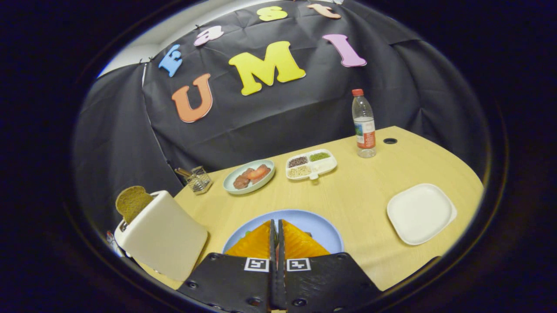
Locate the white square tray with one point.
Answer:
(421, 213)

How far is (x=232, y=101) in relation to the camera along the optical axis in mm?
664

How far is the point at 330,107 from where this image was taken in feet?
2.142

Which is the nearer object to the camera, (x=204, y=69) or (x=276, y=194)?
(x=276, y=194)

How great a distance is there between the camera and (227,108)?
678 mm

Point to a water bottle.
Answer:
[364, 124]

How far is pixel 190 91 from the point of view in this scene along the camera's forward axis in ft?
2.045

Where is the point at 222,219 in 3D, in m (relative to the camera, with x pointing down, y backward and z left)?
(0.186, -0.318, 0.161)

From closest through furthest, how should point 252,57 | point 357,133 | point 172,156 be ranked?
1. point 357,133
2. point 252,57
3. point 172,156

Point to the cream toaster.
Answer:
(167, 237)

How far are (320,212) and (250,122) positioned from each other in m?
0.616

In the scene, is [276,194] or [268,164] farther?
[268,164]

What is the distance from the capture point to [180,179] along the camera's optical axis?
2.712 feet

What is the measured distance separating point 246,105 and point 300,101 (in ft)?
0.918

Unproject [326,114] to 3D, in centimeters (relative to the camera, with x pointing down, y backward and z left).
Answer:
(-27.0, -67.0, -22.9)

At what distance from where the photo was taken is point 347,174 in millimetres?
345

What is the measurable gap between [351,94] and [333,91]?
0.105 meters

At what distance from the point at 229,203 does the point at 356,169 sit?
1.273 ft

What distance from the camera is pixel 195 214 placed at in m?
0.366

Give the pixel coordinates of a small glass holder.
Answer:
(199, 180)

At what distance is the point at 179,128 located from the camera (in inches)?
27.48

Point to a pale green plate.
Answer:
(228,186)

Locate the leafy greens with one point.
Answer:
[309,234]
